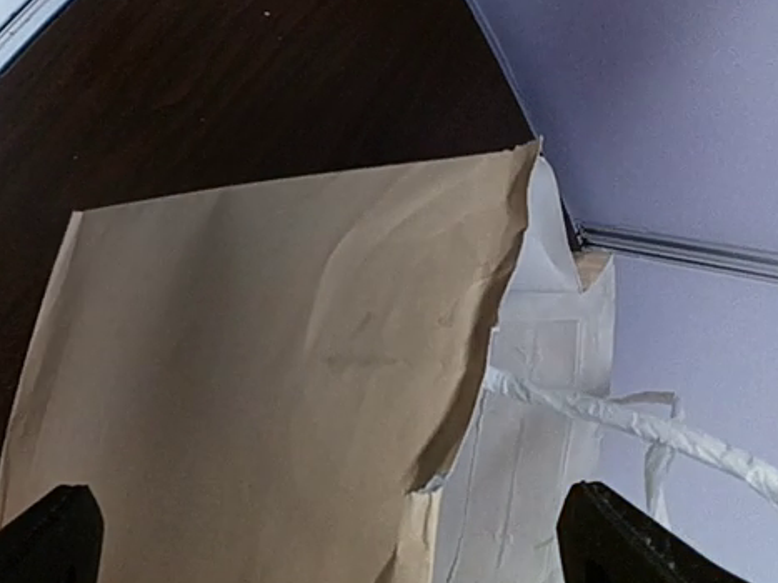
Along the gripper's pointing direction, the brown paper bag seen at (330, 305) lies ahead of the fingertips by 8 centimetres.
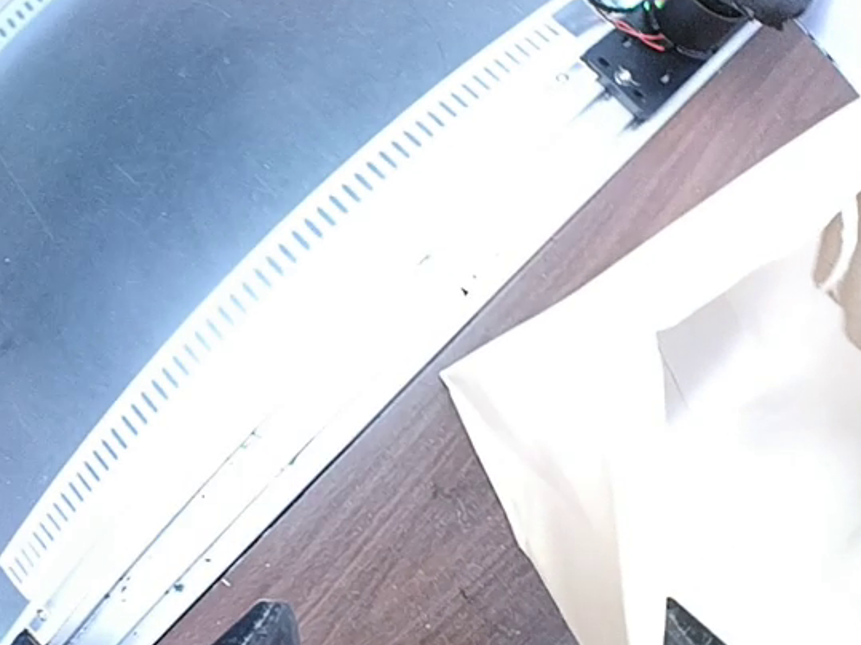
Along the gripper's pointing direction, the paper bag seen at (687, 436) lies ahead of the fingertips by 20 centimetres.
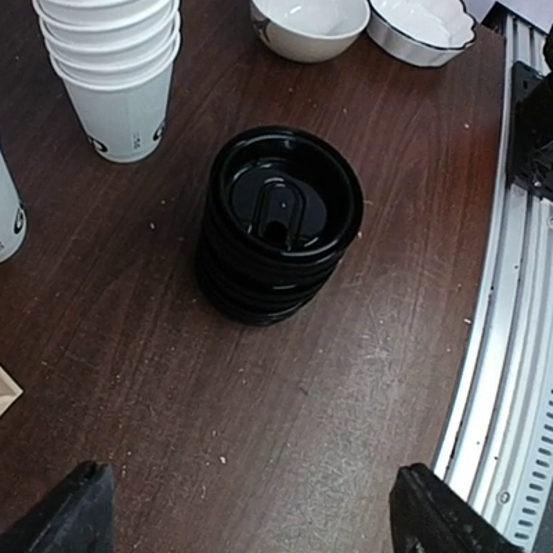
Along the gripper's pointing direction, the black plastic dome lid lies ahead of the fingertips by 20 centimetres.
